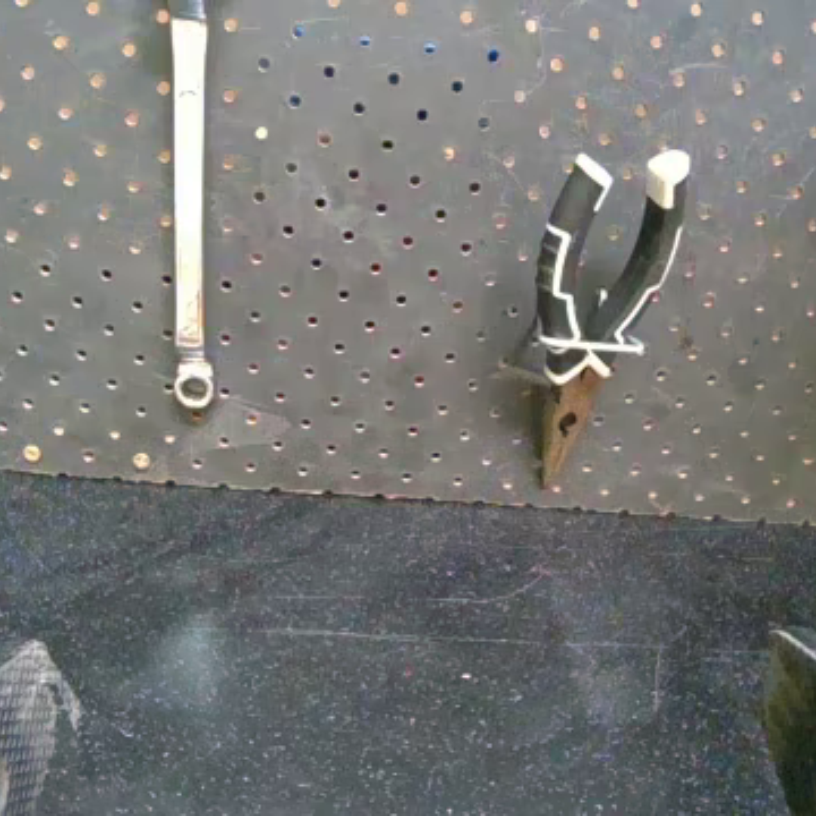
the wrench near (191,207) from gripper fingertips:
25.5cm
